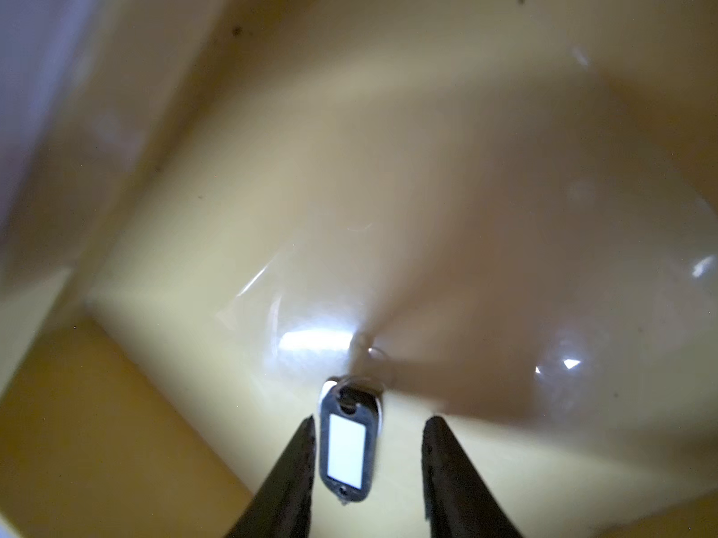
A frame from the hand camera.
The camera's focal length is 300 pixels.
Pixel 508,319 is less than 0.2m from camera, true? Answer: yes
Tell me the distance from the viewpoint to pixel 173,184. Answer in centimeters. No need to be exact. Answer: around 11cm
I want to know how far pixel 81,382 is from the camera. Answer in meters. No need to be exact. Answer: around 0.13m
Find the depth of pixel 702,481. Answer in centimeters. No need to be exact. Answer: around 9cm
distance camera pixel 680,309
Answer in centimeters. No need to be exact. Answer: around 8cm
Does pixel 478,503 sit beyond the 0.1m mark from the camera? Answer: no
